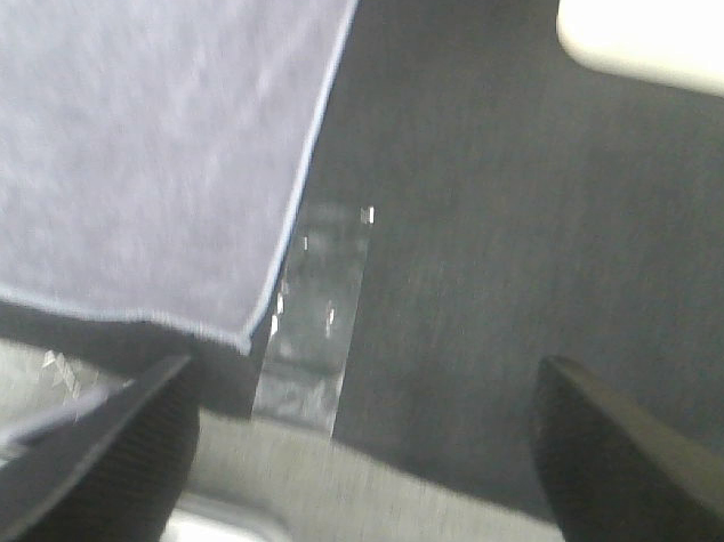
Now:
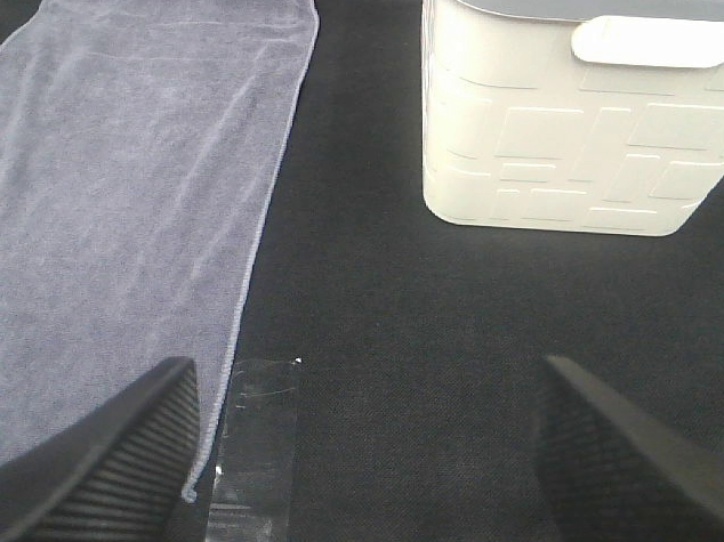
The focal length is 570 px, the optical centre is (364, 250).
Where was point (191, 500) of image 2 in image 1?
[245, 352]
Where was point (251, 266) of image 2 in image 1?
[328, 88]
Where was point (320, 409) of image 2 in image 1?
[389, 274]
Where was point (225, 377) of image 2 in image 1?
[288, 226]
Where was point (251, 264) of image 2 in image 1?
[328, 85]
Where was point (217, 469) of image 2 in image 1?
[273, 324]
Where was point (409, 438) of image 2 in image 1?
[483, 323]
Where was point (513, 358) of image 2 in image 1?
[627, 249]
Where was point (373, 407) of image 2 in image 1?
[449, 282]
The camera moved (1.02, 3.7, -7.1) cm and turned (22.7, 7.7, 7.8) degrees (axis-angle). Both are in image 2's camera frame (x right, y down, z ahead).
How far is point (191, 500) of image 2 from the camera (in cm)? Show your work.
Match in image 1: (245, 352)
Lens distortion: small
Without the rotation = (245, 352) rotated by (-22.7, -7.7, -7.8) degrees = (168, 655)
Parallax in y = 655 − 500 = 155 px
Pixels from centre = 655 − 250 = 405 px
Depth = (focal length × move down − pixels from centre × move ahead) / parallax = (570 × 3.7 − 405 × (-7.1)) / 155 = (2109 − (-2875.5)) / 155 = 4984.5 / 155 = 32.2 cm
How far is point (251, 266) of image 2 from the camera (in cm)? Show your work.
Match in image 1: (328, 88)
Lens distortion: small
Without the rotation = (328, 88) rotated by (-22.7, -7.7, -7.8) degrees = (245, 329)
Parallax in y = 329 − 266 = 63 px
Pixels from centre = 329 − 250 = 79 px
Depth = (focal length × move down − pixels from centre × move ahead) / parallax = (570 × 3.7 − 79 × (-7.1)) / 63 = (2109 − (-560.9)) / 63 = 2669.9 / 63 = 42.4 cm
